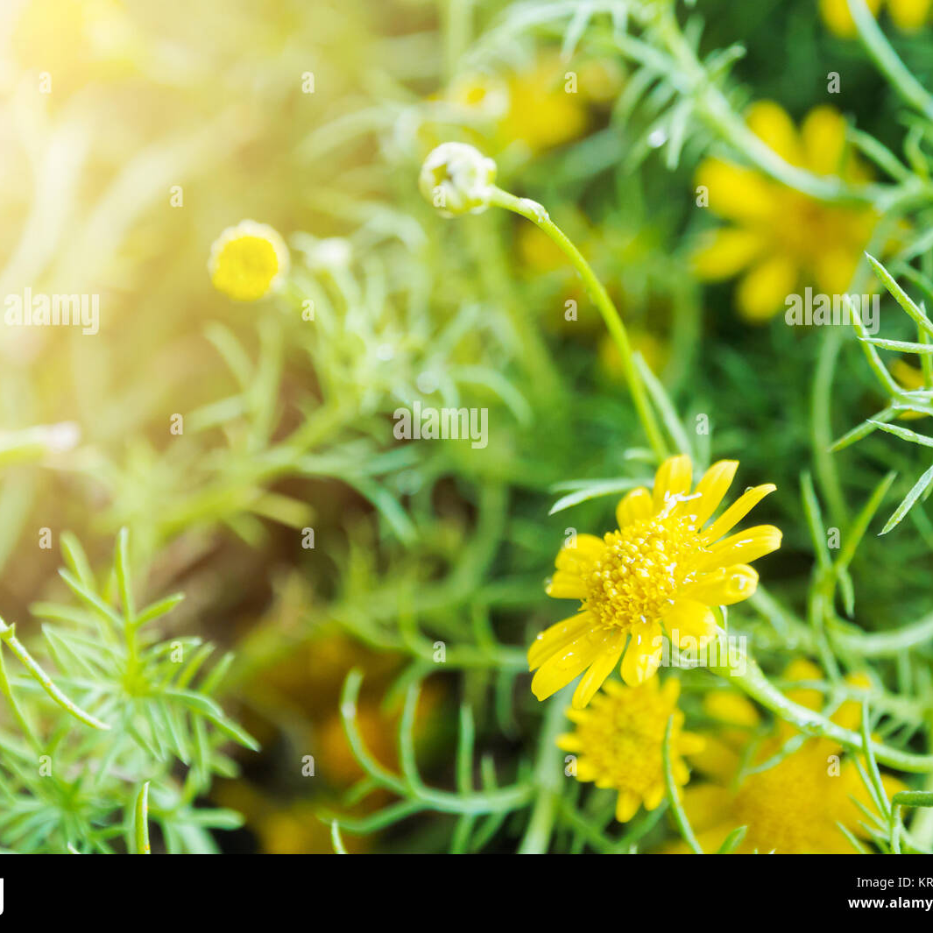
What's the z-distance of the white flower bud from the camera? about 0.088 m
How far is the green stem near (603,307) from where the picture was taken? about 0.089 m
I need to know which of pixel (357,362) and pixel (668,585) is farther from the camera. pixel (357,362)
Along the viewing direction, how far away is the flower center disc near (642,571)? about 0.091 m
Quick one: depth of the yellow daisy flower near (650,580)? about 0.091 m
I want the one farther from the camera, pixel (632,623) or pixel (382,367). pixel (382,367)
